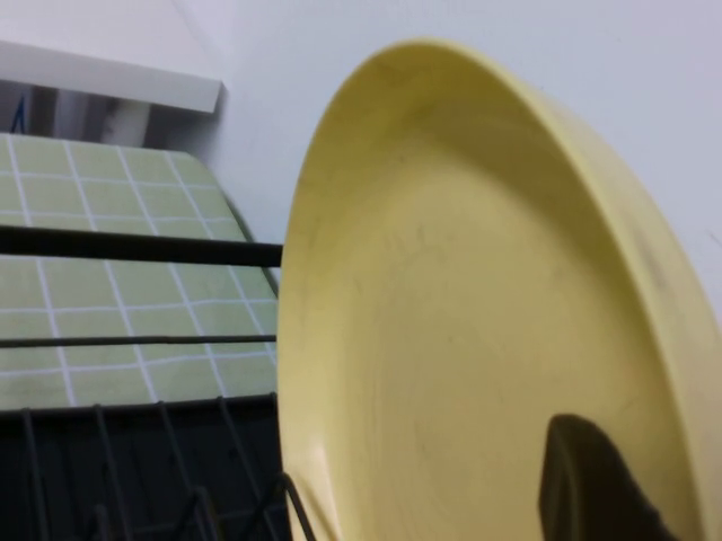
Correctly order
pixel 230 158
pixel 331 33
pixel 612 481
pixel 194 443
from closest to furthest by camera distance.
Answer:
pixel 612 481
pixel 194 443
pixel 331 33
pixel 230 158

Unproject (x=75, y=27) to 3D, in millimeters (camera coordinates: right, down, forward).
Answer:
(-263, -239, 640)

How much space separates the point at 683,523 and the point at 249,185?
538 millimetres

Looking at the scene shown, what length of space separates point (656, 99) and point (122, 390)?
0.942 ft

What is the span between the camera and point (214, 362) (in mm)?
393

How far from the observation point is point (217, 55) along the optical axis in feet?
2.24

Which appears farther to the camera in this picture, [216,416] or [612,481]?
[216,416]

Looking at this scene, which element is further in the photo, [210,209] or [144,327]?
[210,209]

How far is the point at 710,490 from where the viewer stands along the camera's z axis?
10.1 cm

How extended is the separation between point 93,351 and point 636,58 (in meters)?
0.30

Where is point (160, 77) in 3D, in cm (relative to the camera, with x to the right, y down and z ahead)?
(-18.3, -19.3, 63.7)

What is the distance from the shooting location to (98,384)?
35.2 centimetres

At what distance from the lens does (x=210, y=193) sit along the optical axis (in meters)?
0.53

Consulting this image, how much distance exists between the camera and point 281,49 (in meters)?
0.57

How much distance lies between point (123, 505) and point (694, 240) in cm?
25.4

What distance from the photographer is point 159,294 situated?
1.381ft

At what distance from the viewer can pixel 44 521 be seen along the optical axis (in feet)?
0.87

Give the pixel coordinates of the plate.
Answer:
(450, 316)
